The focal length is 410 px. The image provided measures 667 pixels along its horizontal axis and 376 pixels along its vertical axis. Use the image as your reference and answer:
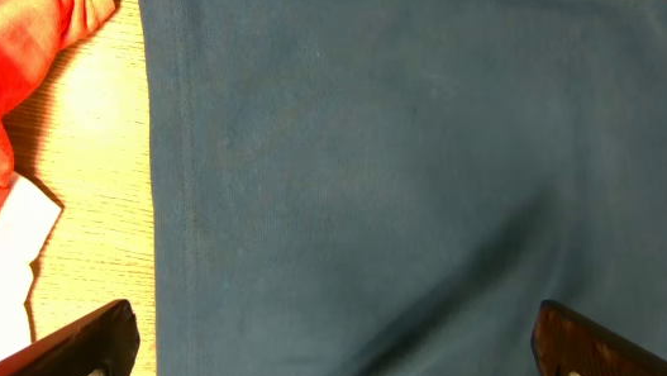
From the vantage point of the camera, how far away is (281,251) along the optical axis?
23.0 cm

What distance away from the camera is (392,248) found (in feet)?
0.785

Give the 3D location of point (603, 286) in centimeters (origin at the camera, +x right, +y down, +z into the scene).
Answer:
(17.6, 6.4, 26.5)

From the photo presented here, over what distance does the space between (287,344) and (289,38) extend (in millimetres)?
171

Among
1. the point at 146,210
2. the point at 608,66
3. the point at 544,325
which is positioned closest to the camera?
the point at 544,325

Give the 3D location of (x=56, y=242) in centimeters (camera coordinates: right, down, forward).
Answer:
(-14.3, 2.8, 21.2)

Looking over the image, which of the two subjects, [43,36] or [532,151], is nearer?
[43,36]

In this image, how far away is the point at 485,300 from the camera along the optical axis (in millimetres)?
254

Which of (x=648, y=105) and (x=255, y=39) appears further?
(x=648, y=105)

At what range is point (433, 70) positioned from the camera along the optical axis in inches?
8.87

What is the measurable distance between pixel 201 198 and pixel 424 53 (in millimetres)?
144

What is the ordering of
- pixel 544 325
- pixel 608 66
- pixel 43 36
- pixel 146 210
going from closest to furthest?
pixel 544 325 → pixel 43 36 → pixel 146 210 → pixel 608 66

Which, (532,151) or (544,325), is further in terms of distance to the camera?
(532,151)

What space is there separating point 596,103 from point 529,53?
54 mm

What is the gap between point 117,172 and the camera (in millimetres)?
211

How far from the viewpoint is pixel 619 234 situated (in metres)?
0.260

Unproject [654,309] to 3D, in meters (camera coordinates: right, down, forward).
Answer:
(0.217, 0.082, 0.274)

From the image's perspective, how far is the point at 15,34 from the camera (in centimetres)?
17.5

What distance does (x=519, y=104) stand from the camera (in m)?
0.236

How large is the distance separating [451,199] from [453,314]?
0.237 feet

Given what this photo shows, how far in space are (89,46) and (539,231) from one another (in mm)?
270

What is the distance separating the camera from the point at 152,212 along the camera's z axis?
0.217m

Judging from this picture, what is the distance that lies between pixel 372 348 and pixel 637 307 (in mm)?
182
